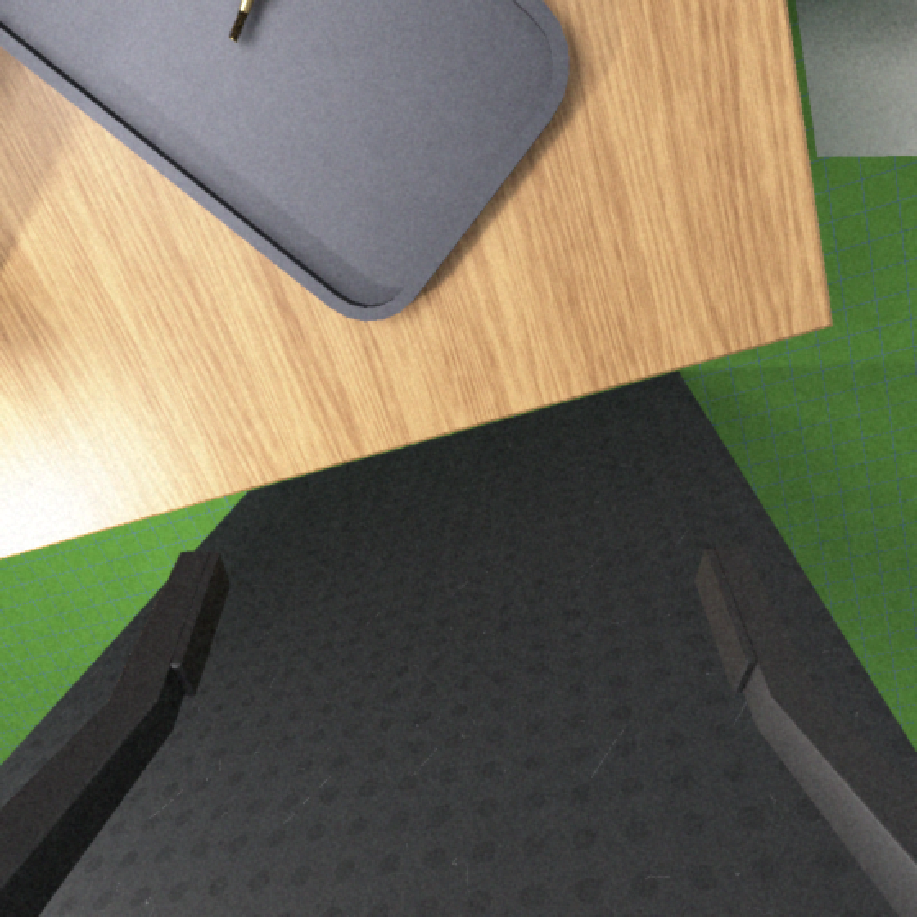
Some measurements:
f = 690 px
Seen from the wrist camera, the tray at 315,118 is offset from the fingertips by 70 millimeters to the left.
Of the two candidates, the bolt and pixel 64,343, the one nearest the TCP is the bolt.
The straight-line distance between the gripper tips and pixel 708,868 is 396 millimeters.
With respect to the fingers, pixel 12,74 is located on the left.
